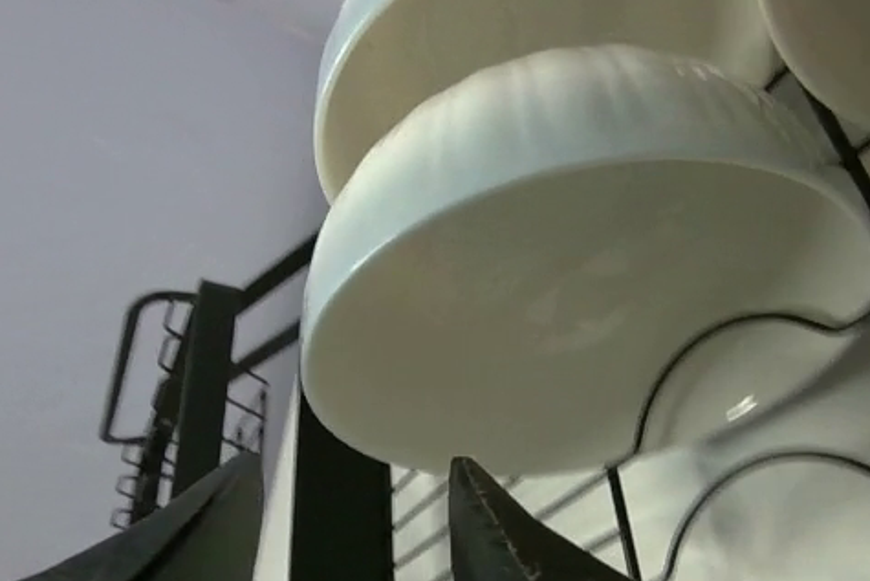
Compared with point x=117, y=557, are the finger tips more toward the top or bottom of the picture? The finger tips are closer to the top edge than point x=117, y=557.
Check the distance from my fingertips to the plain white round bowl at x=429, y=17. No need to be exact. I'd put it at 10 cm.
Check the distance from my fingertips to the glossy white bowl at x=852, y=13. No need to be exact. I'd put it at 11 cm.
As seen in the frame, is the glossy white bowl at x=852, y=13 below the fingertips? No.
